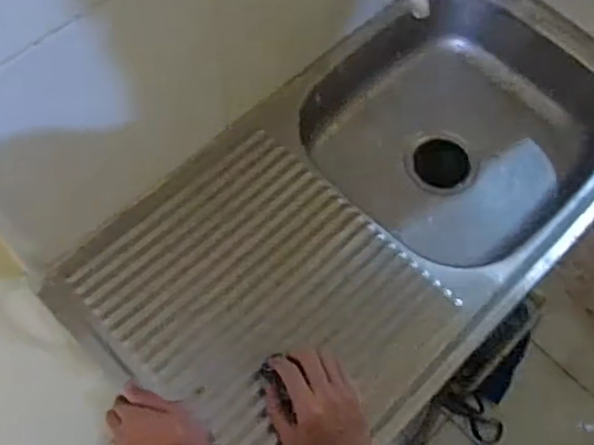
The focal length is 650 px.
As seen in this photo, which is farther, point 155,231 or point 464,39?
point 464,39

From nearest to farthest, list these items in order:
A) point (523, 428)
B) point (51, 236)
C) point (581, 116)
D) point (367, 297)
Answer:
point (51, 236)
point (367, 297)
point (581, 116)
point (523, 428)

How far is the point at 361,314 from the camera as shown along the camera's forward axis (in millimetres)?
745

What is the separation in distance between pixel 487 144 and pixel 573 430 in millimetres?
889

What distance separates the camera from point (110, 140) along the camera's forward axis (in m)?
0.678

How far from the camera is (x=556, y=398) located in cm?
153.8

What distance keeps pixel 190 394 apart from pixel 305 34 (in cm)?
45.9

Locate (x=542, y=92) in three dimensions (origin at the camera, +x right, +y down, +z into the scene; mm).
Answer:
(351, -187, 947)

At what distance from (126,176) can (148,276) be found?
11.7 centimetres

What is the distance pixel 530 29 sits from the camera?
0.933m

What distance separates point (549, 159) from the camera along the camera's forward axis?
0.949 metres

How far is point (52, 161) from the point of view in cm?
61.8

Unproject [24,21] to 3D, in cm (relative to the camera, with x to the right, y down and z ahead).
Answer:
(-19.7, -14.6, 47.5)

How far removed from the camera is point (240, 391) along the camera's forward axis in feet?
2.303

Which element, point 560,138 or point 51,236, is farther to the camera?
point 560,138

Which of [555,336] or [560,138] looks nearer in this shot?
[560,138]

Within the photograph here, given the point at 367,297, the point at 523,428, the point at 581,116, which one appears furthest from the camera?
the point at 523,428

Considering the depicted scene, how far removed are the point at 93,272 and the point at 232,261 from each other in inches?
6.31

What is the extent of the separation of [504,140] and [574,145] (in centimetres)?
9.5

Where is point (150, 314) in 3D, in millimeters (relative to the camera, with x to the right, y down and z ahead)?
(-162, 102, 721)

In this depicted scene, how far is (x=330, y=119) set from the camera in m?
0.974

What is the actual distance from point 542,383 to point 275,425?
1084 mm

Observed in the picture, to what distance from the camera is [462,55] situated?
0.967m
